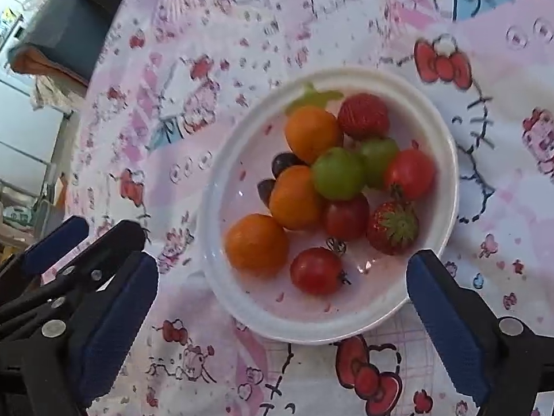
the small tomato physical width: 3 cm.
